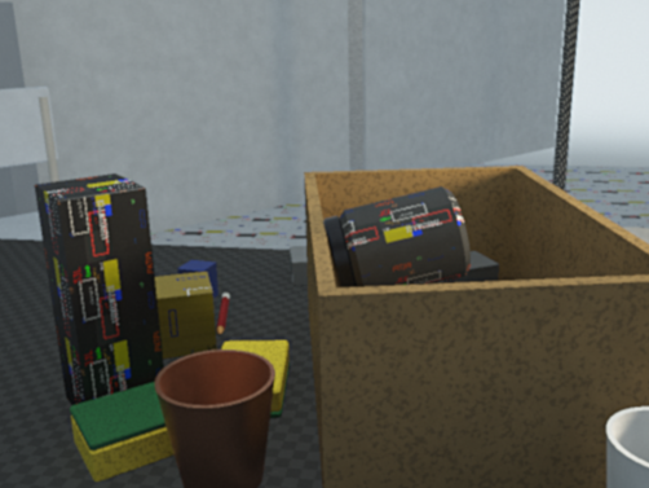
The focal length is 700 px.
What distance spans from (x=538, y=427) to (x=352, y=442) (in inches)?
5.20

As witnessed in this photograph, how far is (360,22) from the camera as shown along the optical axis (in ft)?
8.521

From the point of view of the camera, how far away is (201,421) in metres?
0.483

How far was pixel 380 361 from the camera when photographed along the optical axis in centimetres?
46.5

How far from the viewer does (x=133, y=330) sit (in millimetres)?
614

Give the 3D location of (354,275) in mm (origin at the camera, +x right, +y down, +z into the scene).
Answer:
(25, 25, 572)

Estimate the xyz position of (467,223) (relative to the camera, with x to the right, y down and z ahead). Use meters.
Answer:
(0.171, -0.025, 0.827)

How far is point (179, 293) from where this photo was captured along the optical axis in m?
0.730

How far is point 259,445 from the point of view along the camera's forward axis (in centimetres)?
51.6

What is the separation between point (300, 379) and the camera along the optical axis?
69.1 centimetres

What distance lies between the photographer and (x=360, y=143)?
107.78 inches

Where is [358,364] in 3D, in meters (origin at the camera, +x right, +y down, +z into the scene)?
(0.023, 0.080, 0.465)

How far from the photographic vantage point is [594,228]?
0.603m
